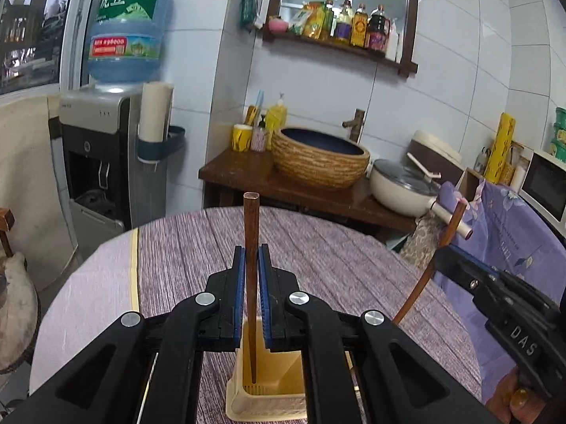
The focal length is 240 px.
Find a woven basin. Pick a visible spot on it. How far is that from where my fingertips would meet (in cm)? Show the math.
Where the fingertips would meet: at (250, 253), depth ≈ 13.1 cm
Woven basin: at (319, 159), depth ≈ 73.5 cm
Forward = object depth - fingertip depth = 73.5 - 13.1 = 60.4 cm
Right of the fingertips ≈ 21.5 cm
Down from the fingertips ≈ -13.2 cm
Distance = sqrt(forward^2 + right^2 + down^2) = sqrt(60.4^2 + 21.5^2 + (-13.2)^2) = 65.5 cm
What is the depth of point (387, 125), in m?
1.007
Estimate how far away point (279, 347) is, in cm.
6.4
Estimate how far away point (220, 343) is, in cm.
6.4
